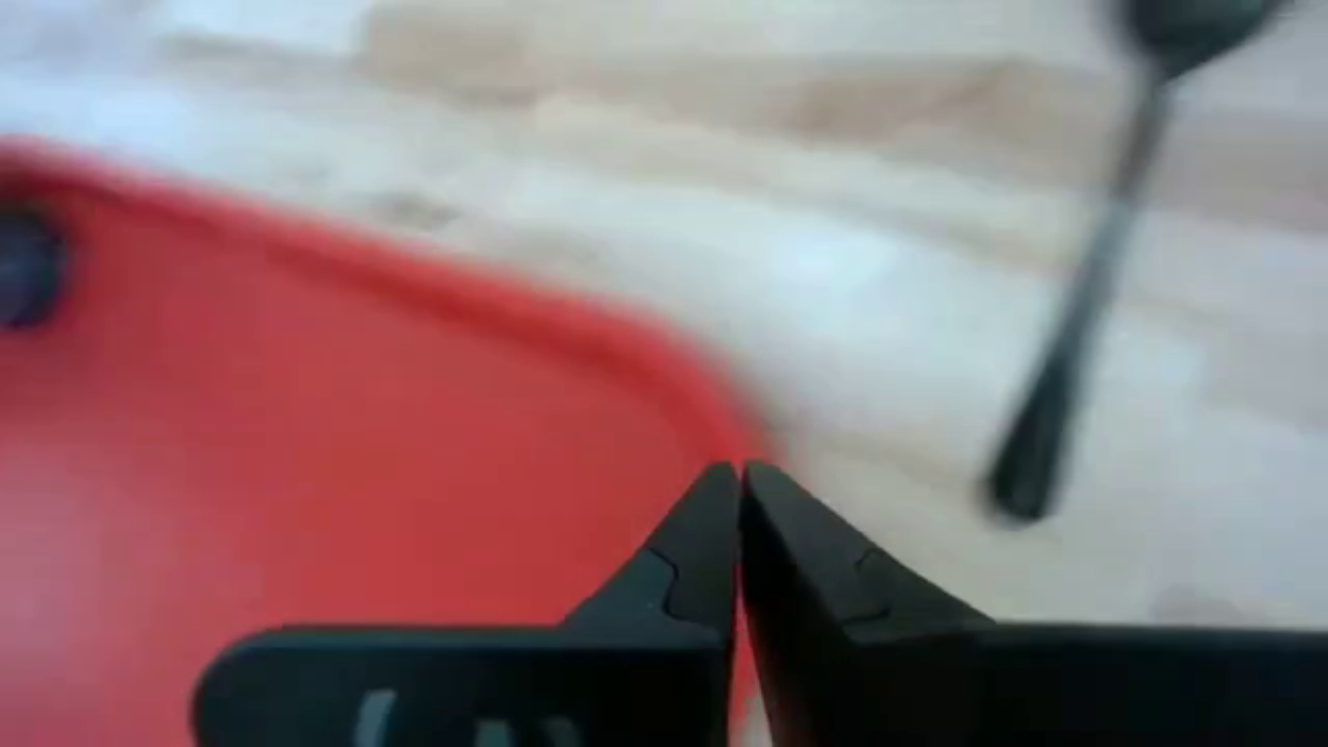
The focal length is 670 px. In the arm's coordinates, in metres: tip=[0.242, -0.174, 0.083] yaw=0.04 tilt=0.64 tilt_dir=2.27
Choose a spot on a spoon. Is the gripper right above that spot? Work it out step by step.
Spoon: at (1183, 32)
Spot straight below the gripper: (834, 484)
Gap right in the picture ≈ 0.087 m
Gap up in the picture ≈ 0.109 m
Picture right, in the arm's axes = (cos(yaw), sin(yaw)) = (cos(0.04), sin(0.04)) = (0.999, 0.040)
Picture up, in the arm's axes = (-sin(yaw), cos(yaw)) = (-0.040, 0.999)
Move = gap right × picture right + gap up × picture up = 0.087 × (0.999, 0.040) + 0.109 × (-0.040, 0.999) = (0.083, 0.112) m
Target = tip + move = (0.242, -0.174) + (0.083, 0.112) = (0.325, -0.062) m
Length of the move = √(0.083² + 0.112²) = 0.139 m
Lined up (within 0.02 m)? 0.139 ≥ 0.02, so no
